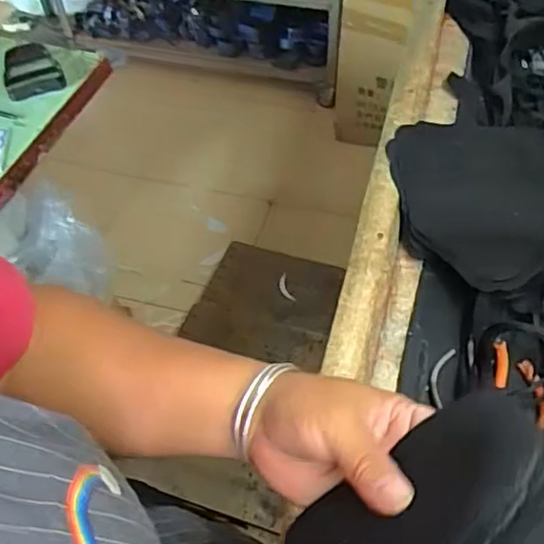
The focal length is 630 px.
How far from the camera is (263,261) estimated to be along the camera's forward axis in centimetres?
176.0

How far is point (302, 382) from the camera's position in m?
0.364

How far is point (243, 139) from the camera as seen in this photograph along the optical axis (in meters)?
2.157

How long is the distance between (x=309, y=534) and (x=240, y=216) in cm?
172.5

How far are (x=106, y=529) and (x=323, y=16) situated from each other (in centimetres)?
205.9

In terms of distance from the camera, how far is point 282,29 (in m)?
2.146

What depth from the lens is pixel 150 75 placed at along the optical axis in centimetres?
219.5

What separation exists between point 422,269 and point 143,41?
6.367 feet

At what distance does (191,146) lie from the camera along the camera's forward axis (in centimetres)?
210.9

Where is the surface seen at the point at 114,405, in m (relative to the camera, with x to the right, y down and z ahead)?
(-0.094, 0.080, 0.379)

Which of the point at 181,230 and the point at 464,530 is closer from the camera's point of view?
the point at 464,530

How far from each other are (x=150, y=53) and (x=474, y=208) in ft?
6.262

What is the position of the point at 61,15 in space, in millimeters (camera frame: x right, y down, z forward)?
(-751, -915, 2321)

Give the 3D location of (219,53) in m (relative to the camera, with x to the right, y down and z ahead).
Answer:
(-0.183, -0.767, 2.262)

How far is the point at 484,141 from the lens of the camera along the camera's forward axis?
0.700 meters

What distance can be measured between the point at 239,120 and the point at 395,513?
79.18 inches

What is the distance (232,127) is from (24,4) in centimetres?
96.7

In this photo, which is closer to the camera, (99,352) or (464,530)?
(464,530)

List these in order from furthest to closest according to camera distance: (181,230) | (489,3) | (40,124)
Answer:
(181,230) → (40,124) → (489,3)

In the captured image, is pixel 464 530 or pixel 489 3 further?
pixel 489 3

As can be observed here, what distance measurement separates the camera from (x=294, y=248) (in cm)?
197.7

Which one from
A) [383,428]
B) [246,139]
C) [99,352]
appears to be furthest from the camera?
[246,139]

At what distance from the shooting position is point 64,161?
1879mm
